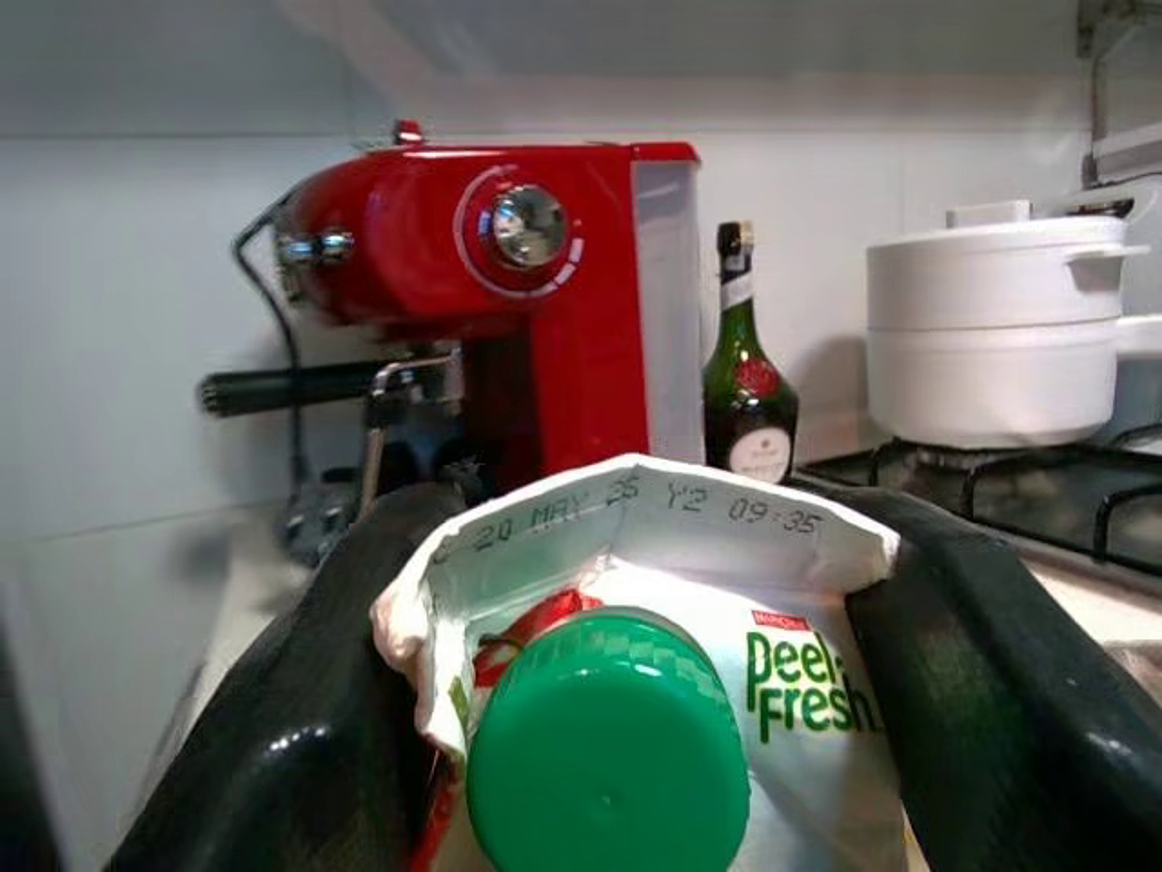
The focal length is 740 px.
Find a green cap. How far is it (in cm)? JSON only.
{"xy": [610, 762], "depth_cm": 6.4}
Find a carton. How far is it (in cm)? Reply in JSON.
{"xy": [725, 636], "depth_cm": 8.0}
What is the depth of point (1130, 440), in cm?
60.9
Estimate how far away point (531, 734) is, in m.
0.06
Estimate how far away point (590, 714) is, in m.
0.06
